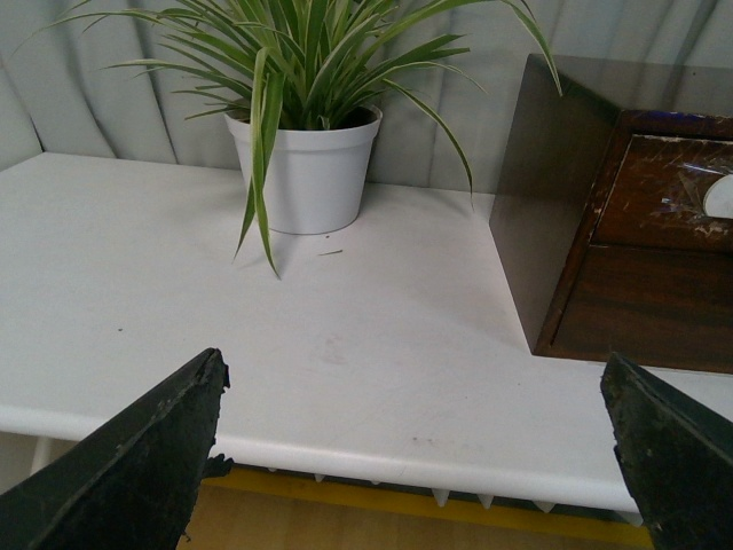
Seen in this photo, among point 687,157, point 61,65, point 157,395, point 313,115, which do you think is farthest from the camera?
point 61,65

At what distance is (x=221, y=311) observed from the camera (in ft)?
1.432

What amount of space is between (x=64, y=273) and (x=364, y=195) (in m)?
0.386

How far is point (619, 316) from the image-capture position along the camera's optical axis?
36.9 cm

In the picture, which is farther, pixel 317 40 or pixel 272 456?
pixel 317 40

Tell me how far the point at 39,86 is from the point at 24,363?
50.5 cm

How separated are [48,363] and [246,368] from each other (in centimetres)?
16.3

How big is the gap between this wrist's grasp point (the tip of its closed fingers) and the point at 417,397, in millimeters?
268

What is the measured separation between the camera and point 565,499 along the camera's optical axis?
0.304 m

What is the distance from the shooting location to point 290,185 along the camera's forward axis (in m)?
0.515

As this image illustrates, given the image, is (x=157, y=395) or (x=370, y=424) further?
(x=370, y=424)

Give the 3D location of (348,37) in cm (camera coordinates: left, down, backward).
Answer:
(1.6, -22.6, -42.1)

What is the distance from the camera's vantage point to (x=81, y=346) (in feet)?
1.281

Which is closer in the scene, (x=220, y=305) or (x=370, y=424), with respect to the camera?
(x=370, y=424)

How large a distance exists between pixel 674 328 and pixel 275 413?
0.325 m

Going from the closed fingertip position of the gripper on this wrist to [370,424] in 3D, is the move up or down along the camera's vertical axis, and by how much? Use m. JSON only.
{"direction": "down", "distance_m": 0.083}

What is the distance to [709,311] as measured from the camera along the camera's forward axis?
357 millimetres

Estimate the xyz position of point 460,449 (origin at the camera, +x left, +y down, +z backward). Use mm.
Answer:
(-67, 118, -320)

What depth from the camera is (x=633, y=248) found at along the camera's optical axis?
0.335 m

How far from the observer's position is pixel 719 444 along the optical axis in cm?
7.0

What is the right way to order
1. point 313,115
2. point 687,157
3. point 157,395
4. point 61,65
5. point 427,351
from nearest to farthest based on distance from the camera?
point 157,395, point 687,157, point 427,351, point 313,115, point 61,65

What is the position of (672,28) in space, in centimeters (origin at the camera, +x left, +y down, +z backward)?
(-36.6, -30.3, -54.1)

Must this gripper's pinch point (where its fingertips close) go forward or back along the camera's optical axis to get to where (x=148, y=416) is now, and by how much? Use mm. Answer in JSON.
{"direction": "back", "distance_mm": 26}

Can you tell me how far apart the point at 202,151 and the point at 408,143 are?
1.051 ft

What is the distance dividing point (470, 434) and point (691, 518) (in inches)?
10.45

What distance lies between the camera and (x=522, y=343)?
1.366 ft

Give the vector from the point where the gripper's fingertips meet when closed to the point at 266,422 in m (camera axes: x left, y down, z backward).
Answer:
(0.082, 0.081, -0.231)
